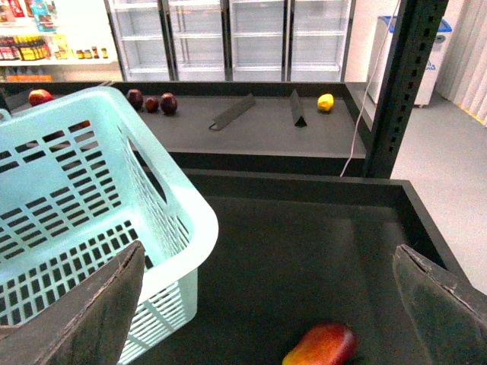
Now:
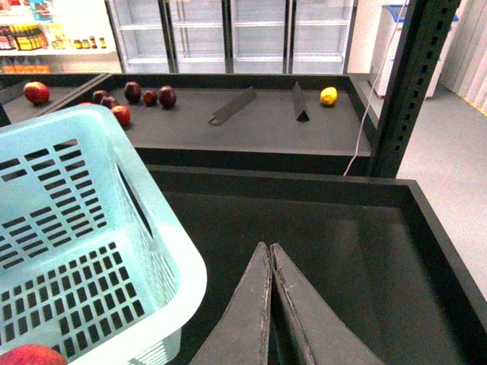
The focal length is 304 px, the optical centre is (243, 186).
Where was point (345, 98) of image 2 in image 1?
[341, 104]
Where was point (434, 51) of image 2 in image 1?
[423, 56]
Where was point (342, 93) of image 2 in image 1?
[339, 100]
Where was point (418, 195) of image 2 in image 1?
[411, 194]
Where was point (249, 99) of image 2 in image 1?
[248, 105]
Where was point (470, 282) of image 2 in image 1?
[460, 273]
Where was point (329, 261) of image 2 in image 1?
[326, 256]
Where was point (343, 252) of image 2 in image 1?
[340, 248]
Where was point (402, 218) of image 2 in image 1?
[397, 217]
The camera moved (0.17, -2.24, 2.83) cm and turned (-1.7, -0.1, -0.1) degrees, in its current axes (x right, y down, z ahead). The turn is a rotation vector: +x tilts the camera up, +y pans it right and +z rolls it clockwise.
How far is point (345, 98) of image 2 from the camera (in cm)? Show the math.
In image 1: (341, 104)
Lens distortion: small
With the camera's turn undone = (341, 104) rotated by (1.7, 0.1, 0.1) degrees = (343, 94)
Disparity in y = 94 - 98 = -4 px, too small to triangulate
Depth by eye ≈ 136.5 cm
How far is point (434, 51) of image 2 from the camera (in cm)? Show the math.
In image 1: (423, 56)
Lens distortion: small
With the camera's turn undone = (423, 56) rotated by (1.7, 0.1, 0.1) degrees = (426, 45)
Disparity in x = 426 - 434 = -8 px, too small to triangulate
Depth by eye ≈ 58.7 cm
